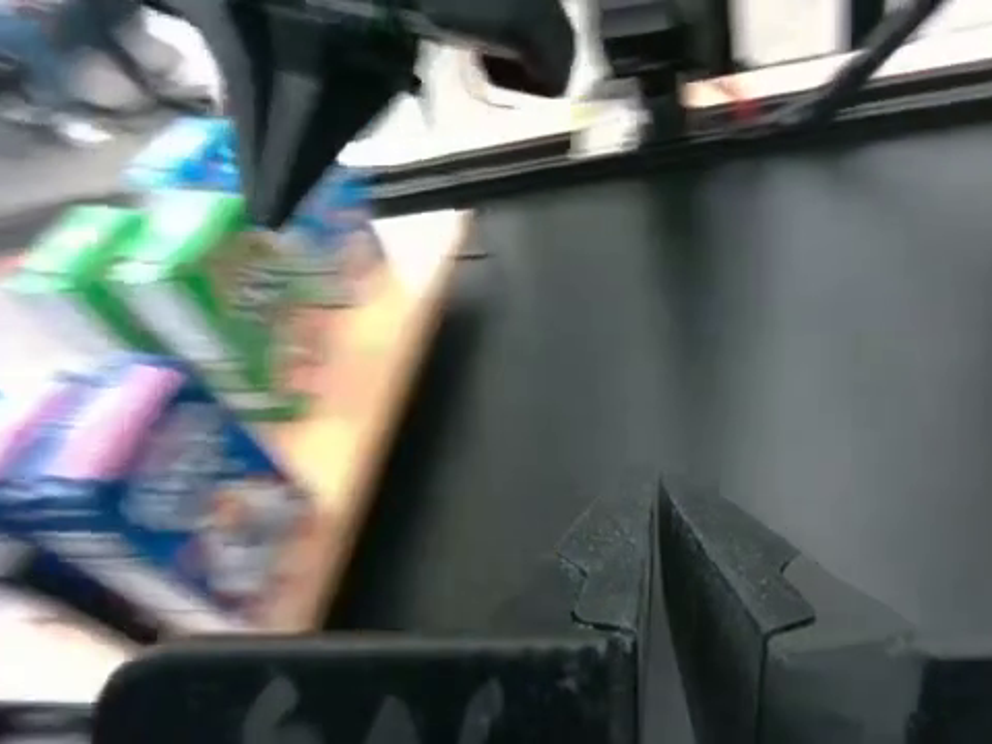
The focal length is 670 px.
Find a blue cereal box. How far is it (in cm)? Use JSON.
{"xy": [158, 503], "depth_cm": 26.3}
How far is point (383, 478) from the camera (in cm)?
43.2
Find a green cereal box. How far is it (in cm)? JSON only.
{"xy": [56, 282], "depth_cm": 36.2}
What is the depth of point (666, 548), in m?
0.09
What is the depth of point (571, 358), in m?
0.47
